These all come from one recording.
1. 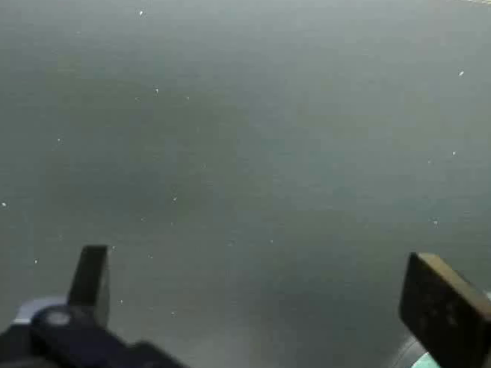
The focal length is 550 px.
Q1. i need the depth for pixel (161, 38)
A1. approximately 41.3 centimetres

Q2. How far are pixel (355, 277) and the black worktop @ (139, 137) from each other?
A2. approximately 24.1 centimetres

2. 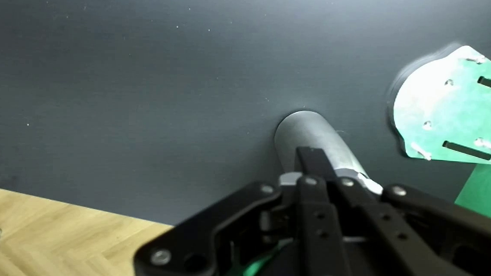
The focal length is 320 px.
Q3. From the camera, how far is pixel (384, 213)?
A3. approximately 9.8 centimetres

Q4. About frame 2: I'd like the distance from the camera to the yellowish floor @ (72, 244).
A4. approximately 148.1 centimetres

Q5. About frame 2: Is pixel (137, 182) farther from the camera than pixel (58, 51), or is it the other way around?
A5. pixel (137, 182)

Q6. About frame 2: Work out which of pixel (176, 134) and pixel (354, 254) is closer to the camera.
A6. pixel (354, 254)

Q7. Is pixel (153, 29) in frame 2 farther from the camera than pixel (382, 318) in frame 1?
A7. no

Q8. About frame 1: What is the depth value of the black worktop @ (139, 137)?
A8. approximately 43.7 centimetres

